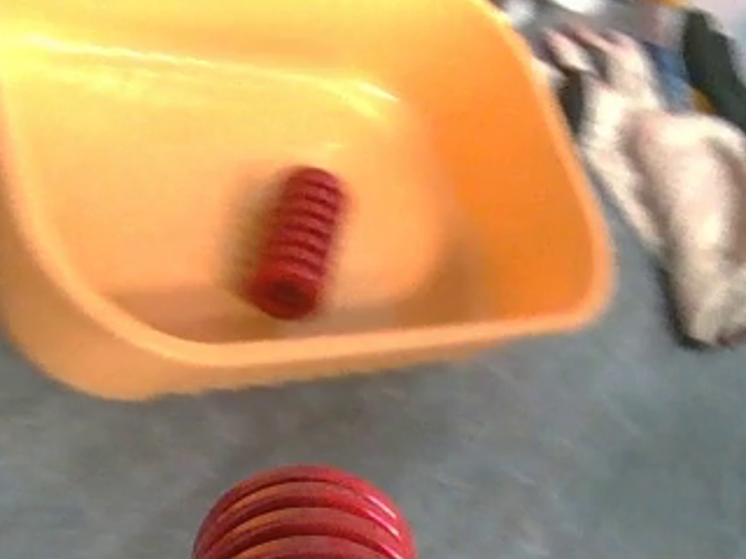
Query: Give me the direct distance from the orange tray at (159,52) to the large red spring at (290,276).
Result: 11.2 centimeters
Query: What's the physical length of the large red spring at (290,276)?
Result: 6.1 centimeters
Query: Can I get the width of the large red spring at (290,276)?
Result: 2.6 centimeters
